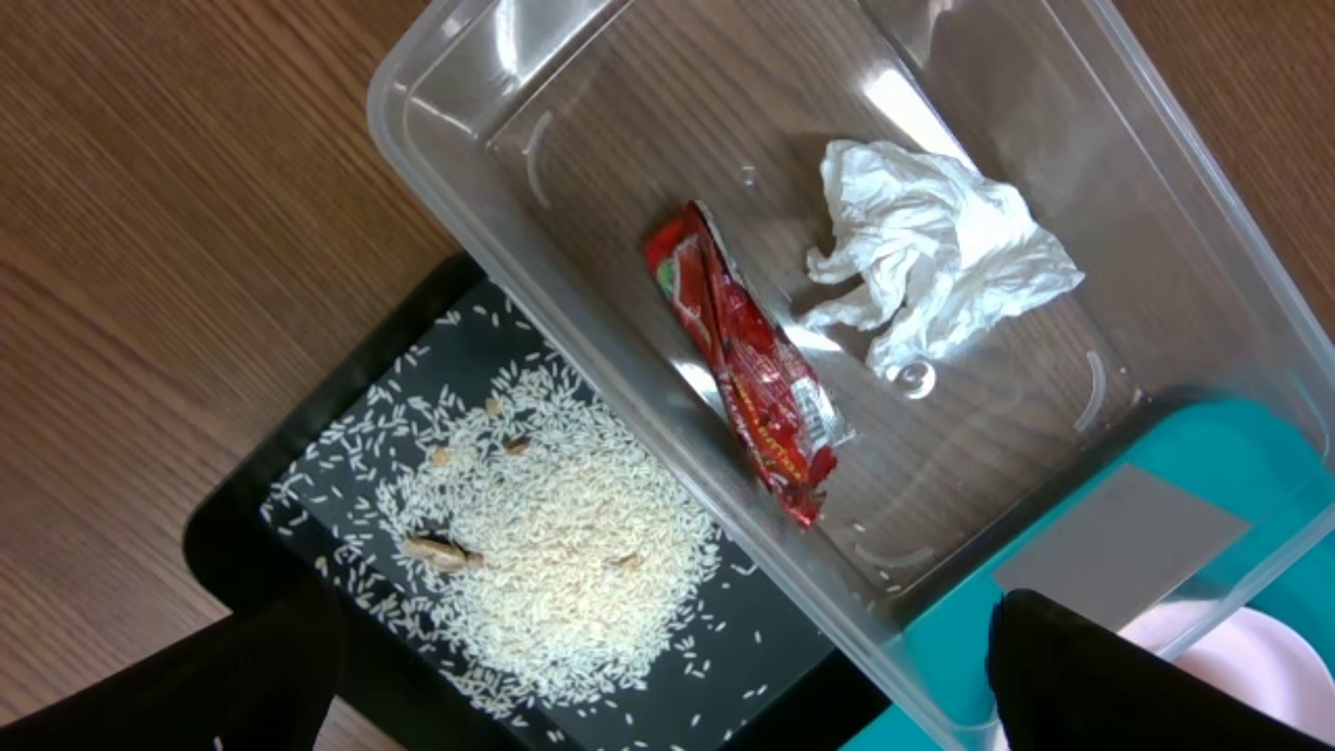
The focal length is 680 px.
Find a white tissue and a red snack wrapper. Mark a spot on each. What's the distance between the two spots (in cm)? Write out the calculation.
White tissue: at (948, 249), depth ~ 24.5 cm
Red snack wrapper: at (785, 420), depth ~ 28.3 cm
Difference in the image plane ~ 8.3 cm
Depth difference = 28.3 - 24.5 = 3.8 cm
Straight-line distance = sqrt(difference in the image plane**2 + depth difference**2) = sqrt(8.3**2 + 3.8**2) = 9.1 cm
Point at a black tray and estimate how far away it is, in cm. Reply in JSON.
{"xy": [247, 564], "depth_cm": 29.5}
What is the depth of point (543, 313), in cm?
19.8
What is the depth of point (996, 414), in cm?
32.0
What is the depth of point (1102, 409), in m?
0.323
